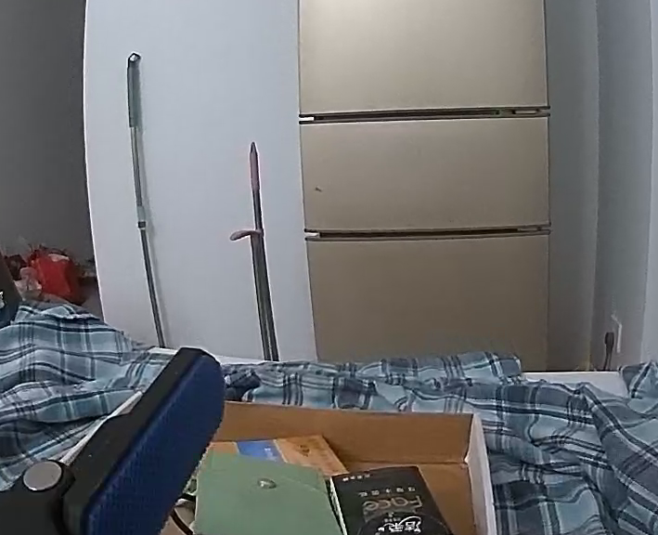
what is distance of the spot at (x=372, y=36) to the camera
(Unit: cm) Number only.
109.9

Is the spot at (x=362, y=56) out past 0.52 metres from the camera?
yes

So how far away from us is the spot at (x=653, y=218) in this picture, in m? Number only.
1.146

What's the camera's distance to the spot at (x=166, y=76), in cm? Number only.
173.4

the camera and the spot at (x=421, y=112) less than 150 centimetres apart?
yes

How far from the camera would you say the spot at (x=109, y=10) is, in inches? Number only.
67.8

